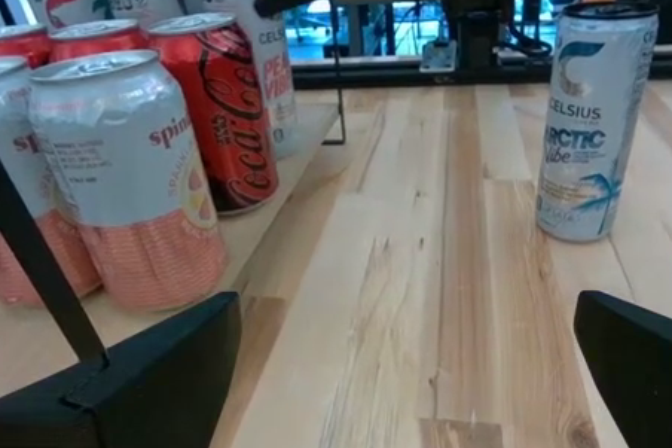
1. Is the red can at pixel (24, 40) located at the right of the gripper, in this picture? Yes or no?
No
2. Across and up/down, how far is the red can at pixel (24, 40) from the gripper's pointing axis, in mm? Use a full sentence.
To center the red can at pixel (24, 40) on the tool axis, the gripper moves 220 millimeters left and 66 millimeters up.
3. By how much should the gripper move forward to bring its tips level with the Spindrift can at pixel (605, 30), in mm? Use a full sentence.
The Spindrift can at pixel (605, 30) lies ahead of the gripper tips, along the gripper axis, by 210 millimeters.
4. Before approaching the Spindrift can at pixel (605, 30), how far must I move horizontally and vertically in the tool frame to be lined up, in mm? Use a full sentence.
The alignment correction needed for the Spindrift can at pixel (605, 30) in the gripper frame is 132 millimeters right and 71 millimeters up.
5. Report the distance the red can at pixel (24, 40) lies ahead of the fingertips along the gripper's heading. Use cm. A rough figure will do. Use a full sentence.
Along the gripper's pointing direction, the red can at pixel (24, 40) lies ahead of the fingertips by 22 centimeters.
